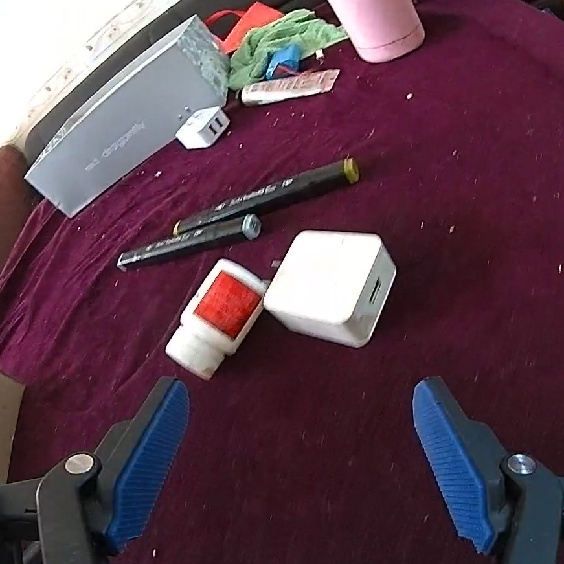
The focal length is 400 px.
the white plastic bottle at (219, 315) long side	5.8 centimeters.
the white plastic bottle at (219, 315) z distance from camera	19.3 centimeters.
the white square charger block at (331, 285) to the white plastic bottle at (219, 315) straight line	5.8 centimeters.
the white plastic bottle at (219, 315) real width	3.3 centimeters.
